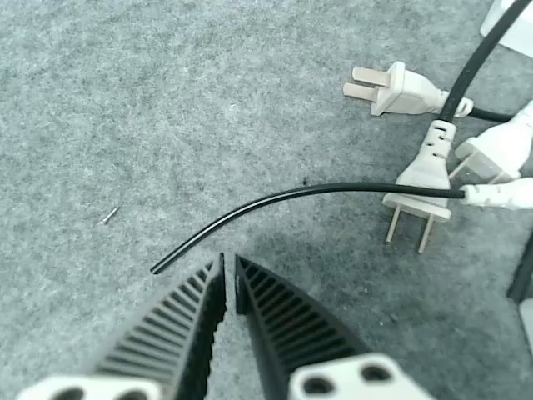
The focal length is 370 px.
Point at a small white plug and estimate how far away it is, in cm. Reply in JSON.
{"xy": [398, 91], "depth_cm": 15.4}
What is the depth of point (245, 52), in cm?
18.4
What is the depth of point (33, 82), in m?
0.19
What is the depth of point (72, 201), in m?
0.17
